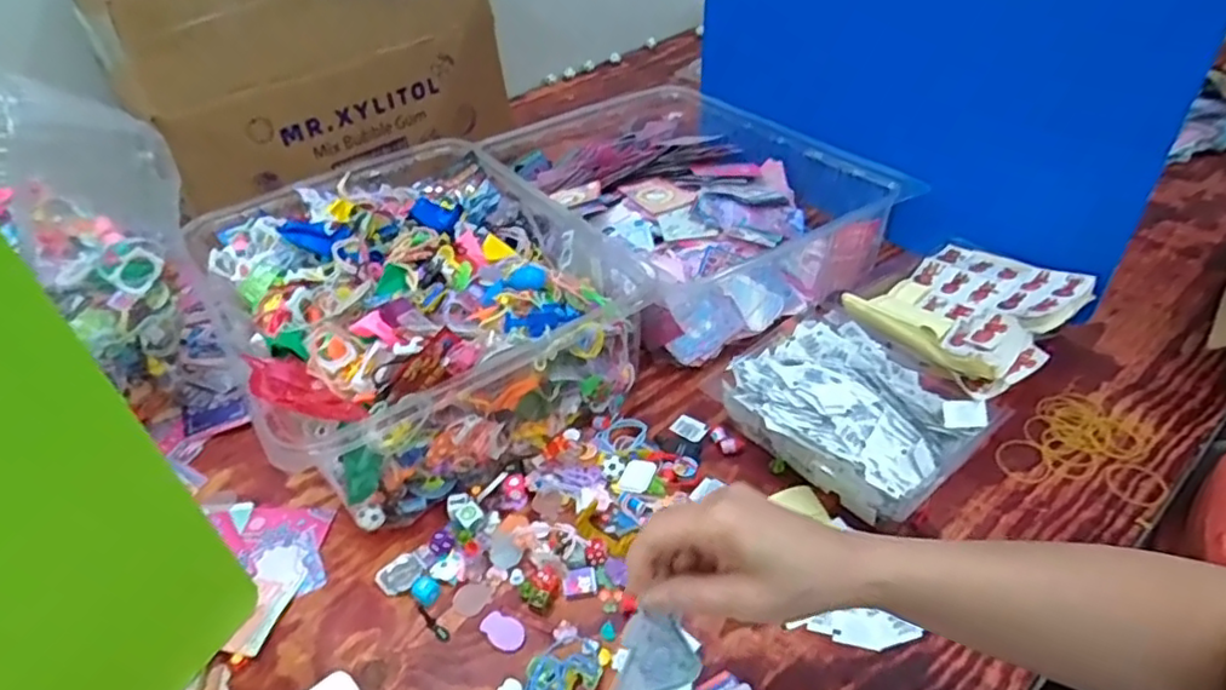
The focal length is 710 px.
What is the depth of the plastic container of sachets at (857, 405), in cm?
64.0
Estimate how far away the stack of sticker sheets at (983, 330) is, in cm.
69.2
